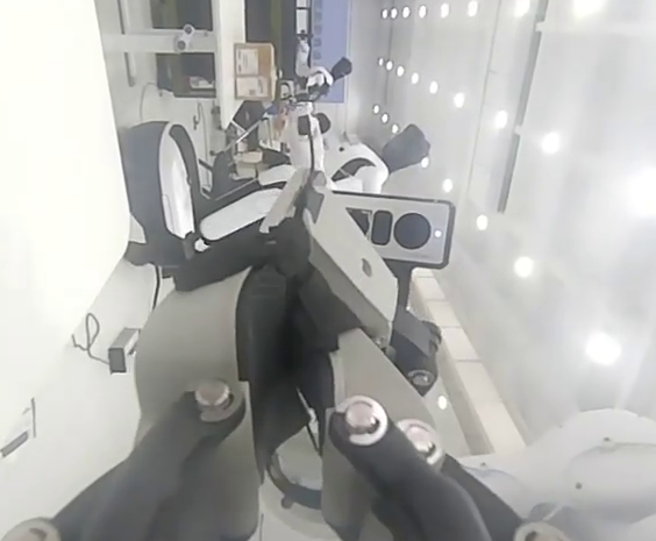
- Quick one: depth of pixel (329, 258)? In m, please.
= 0.140
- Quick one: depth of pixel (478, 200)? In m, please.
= 6.317
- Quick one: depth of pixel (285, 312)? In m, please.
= 0.127
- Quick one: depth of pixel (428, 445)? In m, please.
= 0.090
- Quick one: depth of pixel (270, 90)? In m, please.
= 2.264
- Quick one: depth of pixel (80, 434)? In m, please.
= 1.926
